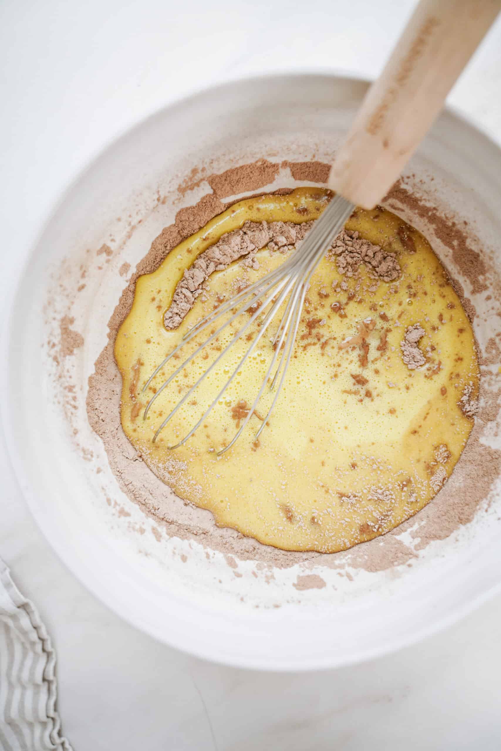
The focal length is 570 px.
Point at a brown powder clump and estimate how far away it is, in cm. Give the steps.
Location: (230, 255)
Edges: (164, 316), (309, 221)
Apparent size = sqrt((309 - 164)^2 + (316 - 221)^2) = 173 px
Actual size: about 8.0 cm
Distance from the camera = focal length * actual size / apparent size = 570 * 8.0 / 173 = 26.4 cm
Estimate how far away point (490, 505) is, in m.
0.24
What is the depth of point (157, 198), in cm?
24.3
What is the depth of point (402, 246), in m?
0.26
